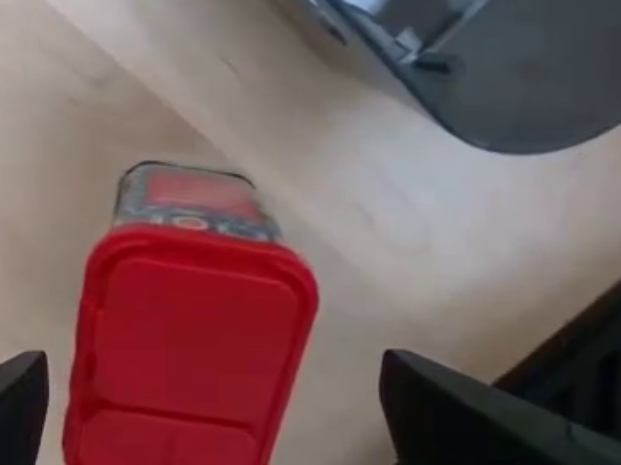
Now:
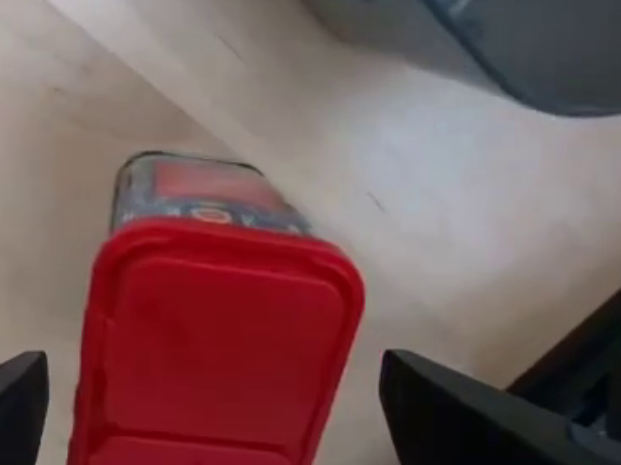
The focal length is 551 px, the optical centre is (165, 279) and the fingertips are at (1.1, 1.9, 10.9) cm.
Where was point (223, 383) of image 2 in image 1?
[198, 367]
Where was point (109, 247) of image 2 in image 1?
[99, 248]
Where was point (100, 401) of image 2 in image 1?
[91, 379]
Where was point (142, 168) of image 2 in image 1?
[139, 177]
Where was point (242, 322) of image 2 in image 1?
[213, 314]
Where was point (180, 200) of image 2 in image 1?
[165, 208]
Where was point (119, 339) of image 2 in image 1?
[107, 326]
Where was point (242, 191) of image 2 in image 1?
[225, 202]
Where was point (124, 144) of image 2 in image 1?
[131, 152]
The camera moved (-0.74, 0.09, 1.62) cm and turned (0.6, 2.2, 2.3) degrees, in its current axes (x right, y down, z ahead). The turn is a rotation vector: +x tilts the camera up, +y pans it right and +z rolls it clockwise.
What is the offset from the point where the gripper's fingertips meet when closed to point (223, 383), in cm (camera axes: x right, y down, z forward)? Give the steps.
Match in image 1: (198, 367)
Lens distortion: small
Without the rotation = (198, 367) rotated by (-0.6, -2.2, -2.3) degrees = (180, 372)
Disparity in x = 180 - 223 = -43 px
Pixels from centre = 180 - 165 = 15 px
Depth = (focal length × move right - pixels from centre × move ahead) / disparity = (551 × (-0.74) - 15 × 1.62) / (-43) = (-407.74 - 24.3) / (-43) = -432.04 / (-43) = 10.0 cm
Right of the camera = (x - centre x) × depth / focal length = (223 - 165) × 10.0 / 551 = 1.1 cm
Down from the camera = (y - centre y) × depth / focal length = (383 - 279) × 10.0 / 551 = 1.9 cm
From the fingertips = (right, down, depth) - fingertips = (1.1, 1.9, 10.0) - (1.1, 1.9, 10.9) = (0.0, 0.0, -0.9) cm
If I closed now, would that point be between the fingertips? yes
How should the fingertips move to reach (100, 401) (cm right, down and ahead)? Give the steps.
Match in image 1: (91, 379)
Lens distortion: small
Without the rotation = (91, 379) rotated by (-0.6, -2.2, -2.3) degrees = (73, 389)
Disparity in x = 73 - 100 = -27 px
Pixels from centre = 73 - 165 = -92 px
Depth = (focal length × move right - pixels from centre × move ahead) / disparity = (551 × (-0.74) - (-92) × 1.62) / (-27) = (-407.74 - (-149.04)) / (-27) = -258.7 / (-27) = 9.6 cm
Right of the camera = (x - centre x) × depth / focal length = (100 - 165) × 9.6 / 551 = -1.1 cm
Down from the camera = (y - centre y) × depth / focal length = (401 - 279) × 9.6 / 551 = 2.1 cm
From the fingertips = (right, down, depth) - fingertips = (-1.1, 2.1, 9.6) - (1.1, 1.9, 10.9) = (-2.2, 0.2, -1.3) cm
If I closed now, would that point be between the fingertips? maybe
